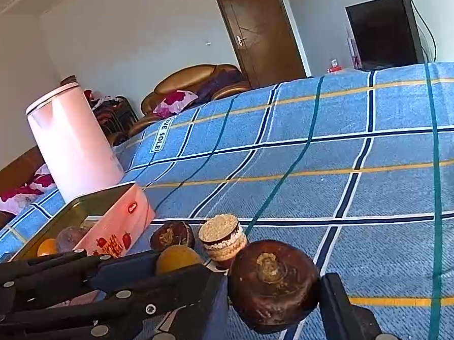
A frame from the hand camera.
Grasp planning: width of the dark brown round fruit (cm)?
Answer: 4 centimeters
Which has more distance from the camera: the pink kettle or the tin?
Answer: the pink kettle
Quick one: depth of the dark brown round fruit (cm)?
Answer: 11 centimeters
